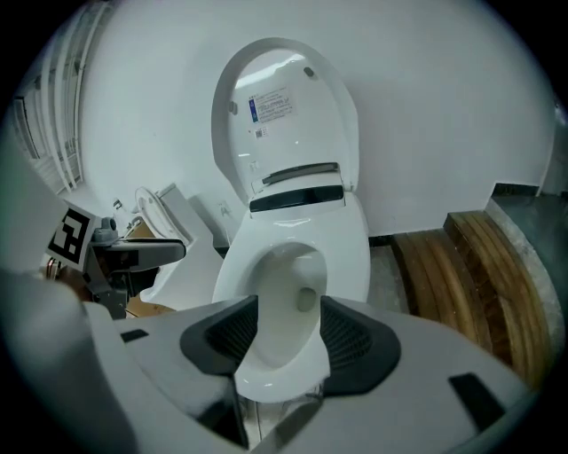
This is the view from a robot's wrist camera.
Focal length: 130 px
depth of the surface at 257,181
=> 46.4 cm
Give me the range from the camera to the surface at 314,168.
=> 39.4 cm
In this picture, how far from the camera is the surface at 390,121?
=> 31.6 cm
